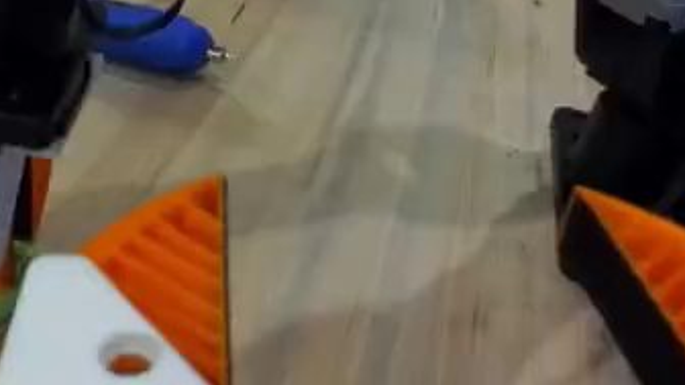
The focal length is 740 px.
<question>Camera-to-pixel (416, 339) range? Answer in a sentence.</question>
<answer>Pixel (416, 339) sits about 39.3 centimetres away.</answer>
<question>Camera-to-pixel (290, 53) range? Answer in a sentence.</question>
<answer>Pixel (290, 53) sits about 62.6 centimetres away.</answer>
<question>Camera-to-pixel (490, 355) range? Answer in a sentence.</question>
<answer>Pixel (490, 355) sits about 39.5 centimetres away.</answer>
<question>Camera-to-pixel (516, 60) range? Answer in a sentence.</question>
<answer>Pixel (516, 60) sits about 68.8 centimetres away.</answer>
